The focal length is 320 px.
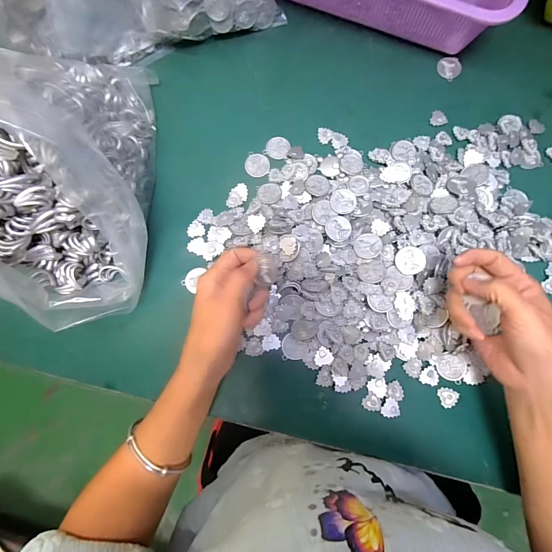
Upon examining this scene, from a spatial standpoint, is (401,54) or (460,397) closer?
(460,397)

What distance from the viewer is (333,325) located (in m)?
0.346

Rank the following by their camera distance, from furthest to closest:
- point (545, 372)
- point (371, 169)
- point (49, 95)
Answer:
point (371, 169), point (49, 95), point (545, 372)

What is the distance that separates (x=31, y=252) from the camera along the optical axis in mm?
312

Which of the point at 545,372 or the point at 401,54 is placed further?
the point at 401,54

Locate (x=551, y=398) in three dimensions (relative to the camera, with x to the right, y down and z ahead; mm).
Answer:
(217, 96, 255)

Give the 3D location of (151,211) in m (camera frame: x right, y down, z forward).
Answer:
(-0.145, -0.075, 0.378)

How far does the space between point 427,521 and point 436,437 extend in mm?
146

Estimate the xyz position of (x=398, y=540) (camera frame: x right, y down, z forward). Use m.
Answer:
(0.070, 0.151, 0.184)

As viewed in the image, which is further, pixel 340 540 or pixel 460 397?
pixel 460 397

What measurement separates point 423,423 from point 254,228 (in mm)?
270

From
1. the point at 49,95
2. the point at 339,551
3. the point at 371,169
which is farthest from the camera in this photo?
the point at 371,169

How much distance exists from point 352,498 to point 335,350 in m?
0.148

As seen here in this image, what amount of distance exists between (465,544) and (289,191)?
33.2cm

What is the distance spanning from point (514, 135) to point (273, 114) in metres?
0.295

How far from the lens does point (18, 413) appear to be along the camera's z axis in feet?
3.421

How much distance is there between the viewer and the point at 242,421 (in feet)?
1.114

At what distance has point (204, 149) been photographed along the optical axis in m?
0.413

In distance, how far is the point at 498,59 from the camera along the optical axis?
0.417 meters

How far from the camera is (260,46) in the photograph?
42.2 centimetres

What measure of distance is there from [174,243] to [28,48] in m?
0.292

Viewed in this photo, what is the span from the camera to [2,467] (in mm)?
1049

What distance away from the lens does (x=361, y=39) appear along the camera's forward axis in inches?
16.63
